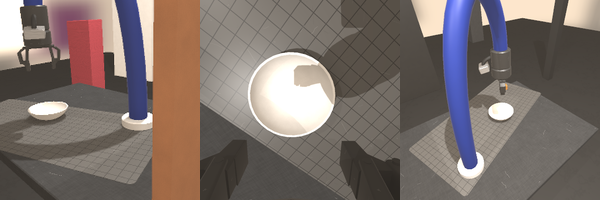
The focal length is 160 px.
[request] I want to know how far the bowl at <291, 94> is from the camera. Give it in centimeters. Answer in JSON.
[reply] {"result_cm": 24.0}
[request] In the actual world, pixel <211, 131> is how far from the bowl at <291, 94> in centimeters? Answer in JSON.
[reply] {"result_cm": 14.6}
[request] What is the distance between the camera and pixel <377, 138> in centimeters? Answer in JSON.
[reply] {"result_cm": 26.6}
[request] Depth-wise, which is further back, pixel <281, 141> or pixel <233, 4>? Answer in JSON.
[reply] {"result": "pixel <281, 141>"}
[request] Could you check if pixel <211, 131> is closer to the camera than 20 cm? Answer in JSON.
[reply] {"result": false}
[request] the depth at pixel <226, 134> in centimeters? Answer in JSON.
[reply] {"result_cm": 26.1}
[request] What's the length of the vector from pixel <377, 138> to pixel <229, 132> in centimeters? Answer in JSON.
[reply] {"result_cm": 24.7}
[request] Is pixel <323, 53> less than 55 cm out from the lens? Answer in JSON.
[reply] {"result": true}
